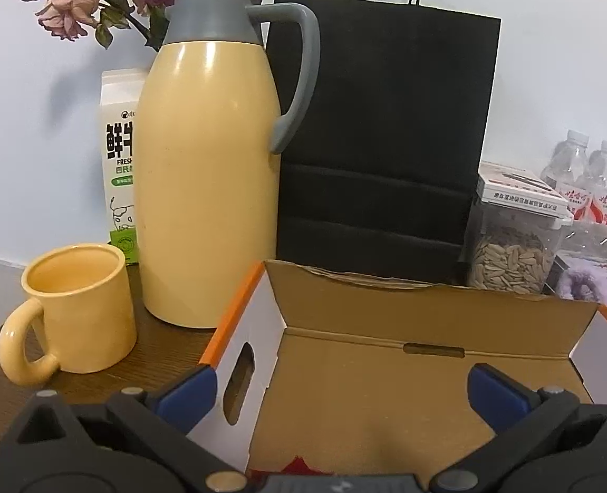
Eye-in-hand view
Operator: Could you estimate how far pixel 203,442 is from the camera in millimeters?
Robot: Looks like 178 mm.
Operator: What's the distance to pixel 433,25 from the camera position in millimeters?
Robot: 358 mm or so.
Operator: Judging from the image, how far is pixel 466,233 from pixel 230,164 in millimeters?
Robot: 299 mm
